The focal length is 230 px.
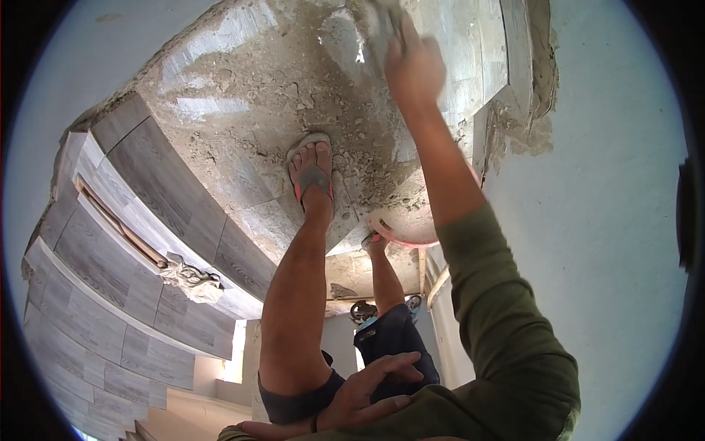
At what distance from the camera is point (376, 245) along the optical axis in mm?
1015

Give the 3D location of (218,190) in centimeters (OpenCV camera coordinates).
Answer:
(-38.0, -7.3, 57.9)

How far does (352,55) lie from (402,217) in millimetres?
721

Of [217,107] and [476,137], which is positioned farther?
[476,137]

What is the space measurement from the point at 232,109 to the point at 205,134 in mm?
102

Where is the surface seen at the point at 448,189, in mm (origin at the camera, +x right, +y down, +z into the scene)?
(129, -33, 271)

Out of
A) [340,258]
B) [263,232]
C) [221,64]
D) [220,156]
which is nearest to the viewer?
[221,64]

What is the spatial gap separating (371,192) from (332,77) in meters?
0.336

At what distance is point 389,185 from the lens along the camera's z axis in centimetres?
60.8

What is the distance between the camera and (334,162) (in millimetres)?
546

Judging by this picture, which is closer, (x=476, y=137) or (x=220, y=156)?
(x=220, y=156)

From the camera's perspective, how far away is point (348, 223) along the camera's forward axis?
0.723 meters

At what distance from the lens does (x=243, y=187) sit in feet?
1.906

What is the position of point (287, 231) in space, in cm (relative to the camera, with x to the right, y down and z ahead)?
(-20.2, 5.2, 72.5)

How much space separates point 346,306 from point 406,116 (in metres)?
5.366

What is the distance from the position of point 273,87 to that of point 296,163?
185 millimetres

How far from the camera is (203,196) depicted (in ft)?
1.812

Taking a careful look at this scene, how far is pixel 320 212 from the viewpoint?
0.519m

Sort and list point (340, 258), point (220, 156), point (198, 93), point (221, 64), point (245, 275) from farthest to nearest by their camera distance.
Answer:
point (340, 258)
point (245, 275)
point (220, 156)
point (198, 93)
point (221, 64)

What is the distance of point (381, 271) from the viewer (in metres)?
0.914

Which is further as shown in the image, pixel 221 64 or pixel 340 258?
pixel 340 258

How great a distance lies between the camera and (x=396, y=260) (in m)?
3.878

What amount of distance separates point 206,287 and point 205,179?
30.5 centimetres
